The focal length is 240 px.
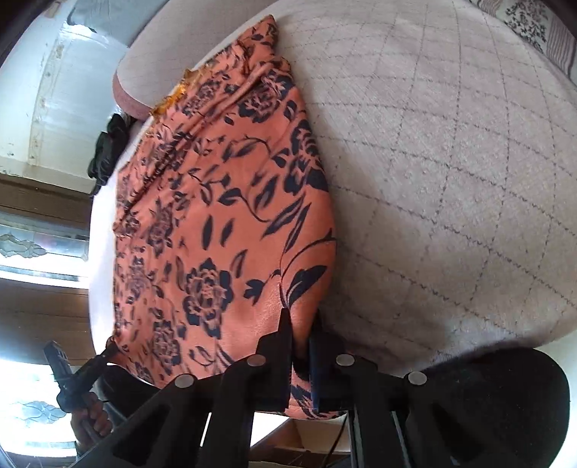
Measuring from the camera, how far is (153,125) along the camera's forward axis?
412mm

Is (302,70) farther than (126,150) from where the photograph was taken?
No

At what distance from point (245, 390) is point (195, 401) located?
1.8 cm

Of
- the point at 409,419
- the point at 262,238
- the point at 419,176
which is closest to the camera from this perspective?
the point at 409,419

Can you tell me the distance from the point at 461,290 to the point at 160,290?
0.940 feet

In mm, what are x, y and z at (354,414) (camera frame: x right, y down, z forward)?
(19, 51, 50)

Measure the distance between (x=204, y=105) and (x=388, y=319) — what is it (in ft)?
1.031

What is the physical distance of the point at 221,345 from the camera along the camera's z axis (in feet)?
0.557

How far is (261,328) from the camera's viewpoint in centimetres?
14.7

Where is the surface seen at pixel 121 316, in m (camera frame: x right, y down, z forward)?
(-0.314, 0.145, 0.335)

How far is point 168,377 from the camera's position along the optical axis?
21.5cm

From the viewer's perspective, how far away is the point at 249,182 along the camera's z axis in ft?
0.617

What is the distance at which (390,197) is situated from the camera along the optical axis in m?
0.122

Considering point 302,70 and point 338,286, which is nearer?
point 338,286

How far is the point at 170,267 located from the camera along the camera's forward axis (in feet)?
0.780

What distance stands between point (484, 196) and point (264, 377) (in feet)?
0.429

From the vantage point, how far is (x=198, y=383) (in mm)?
66

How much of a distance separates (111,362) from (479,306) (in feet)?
1.668

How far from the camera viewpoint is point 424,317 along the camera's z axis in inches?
3.95

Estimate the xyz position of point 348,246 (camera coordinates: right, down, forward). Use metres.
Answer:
(0.035, 0.007, 0.133)

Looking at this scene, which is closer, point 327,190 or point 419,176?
point 419,176

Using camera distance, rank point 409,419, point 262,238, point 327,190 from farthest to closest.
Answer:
point 262,238, point 327,190, point 409,419

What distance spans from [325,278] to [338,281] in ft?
0.076
